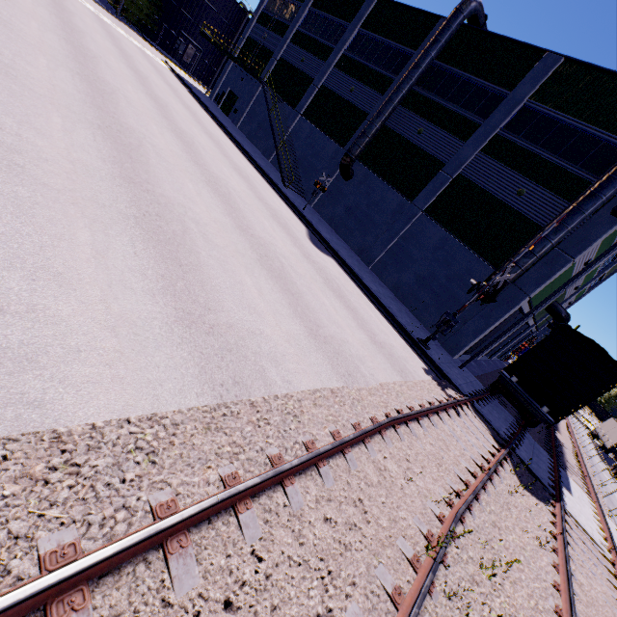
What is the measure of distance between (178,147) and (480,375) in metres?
21.5

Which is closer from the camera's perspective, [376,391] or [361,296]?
[376,391]

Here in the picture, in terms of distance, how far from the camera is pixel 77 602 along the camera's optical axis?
2.13 metres

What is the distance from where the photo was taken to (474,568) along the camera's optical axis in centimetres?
553

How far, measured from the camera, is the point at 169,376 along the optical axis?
4340mm

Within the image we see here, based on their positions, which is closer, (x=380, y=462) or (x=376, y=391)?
(x=380, y=462)

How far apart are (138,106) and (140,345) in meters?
14.7

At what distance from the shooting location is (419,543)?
498 cm

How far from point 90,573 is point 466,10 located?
28.1 meters

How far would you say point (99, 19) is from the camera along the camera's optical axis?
27.2m

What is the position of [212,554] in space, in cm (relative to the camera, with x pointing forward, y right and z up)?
(295, -92, -235)

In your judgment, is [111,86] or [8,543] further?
[111,86]

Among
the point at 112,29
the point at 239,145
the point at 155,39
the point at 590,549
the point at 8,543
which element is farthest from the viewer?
the point at 155,39

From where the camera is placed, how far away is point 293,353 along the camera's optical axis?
23.0 feet

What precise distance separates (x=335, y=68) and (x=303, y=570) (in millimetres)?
32634

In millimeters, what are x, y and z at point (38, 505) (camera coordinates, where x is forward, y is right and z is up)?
(2412, -2114, -1541)

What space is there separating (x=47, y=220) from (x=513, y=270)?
1761 centimetres

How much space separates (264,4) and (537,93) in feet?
106

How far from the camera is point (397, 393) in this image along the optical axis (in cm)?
906

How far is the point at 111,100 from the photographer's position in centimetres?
1202

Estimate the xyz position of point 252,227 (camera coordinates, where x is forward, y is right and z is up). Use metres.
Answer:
(11.93, -2.18, 3.15)

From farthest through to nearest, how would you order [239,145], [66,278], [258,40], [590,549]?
1. [258,40]
2. [239,145]
3. [590,549]
4. [66,278]

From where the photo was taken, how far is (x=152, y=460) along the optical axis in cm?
324
